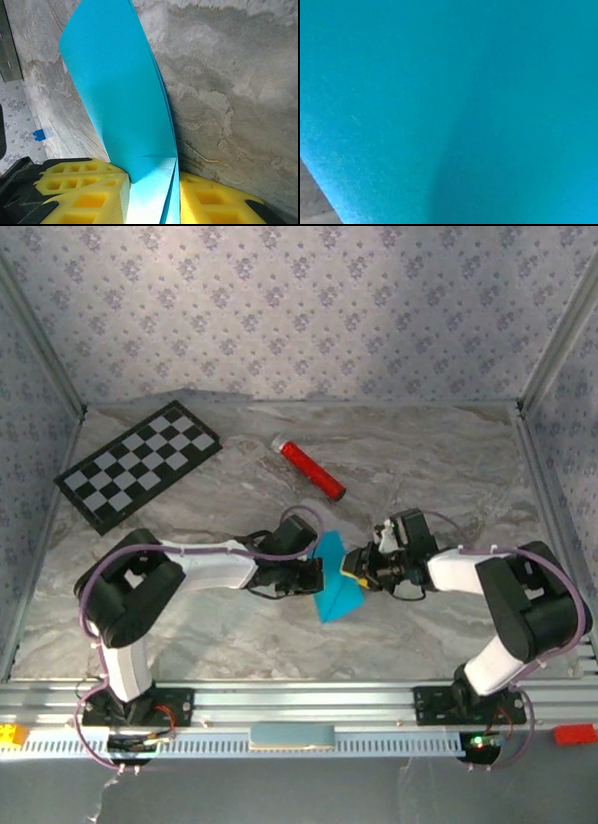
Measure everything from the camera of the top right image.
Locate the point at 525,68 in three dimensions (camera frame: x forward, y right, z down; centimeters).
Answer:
(8.0, 1.4, -0.8)

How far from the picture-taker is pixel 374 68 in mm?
71

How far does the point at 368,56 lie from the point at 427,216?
28 mm

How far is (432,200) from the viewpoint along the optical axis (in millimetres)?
77

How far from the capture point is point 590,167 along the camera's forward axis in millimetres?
88

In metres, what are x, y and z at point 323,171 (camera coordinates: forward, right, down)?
(0.071, -0.018, 0.009)

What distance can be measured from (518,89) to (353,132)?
0.029 meters

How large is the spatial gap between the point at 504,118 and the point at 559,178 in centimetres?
1.7

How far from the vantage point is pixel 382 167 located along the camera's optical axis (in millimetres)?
73

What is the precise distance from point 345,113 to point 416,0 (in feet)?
0.066

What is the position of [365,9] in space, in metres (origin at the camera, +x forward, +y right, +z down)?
(0.070, -0.012, -0.015)

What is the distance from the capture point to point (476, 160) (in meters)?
0.078

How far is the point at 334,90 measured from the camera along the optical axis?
70mm

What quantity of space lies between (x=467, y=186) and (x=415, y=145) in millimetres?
12

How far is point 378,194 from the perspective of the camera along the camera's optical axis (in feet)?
0.242

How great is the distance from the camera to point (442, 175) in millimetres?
77

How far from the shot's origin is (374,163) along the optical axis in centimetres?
7.3
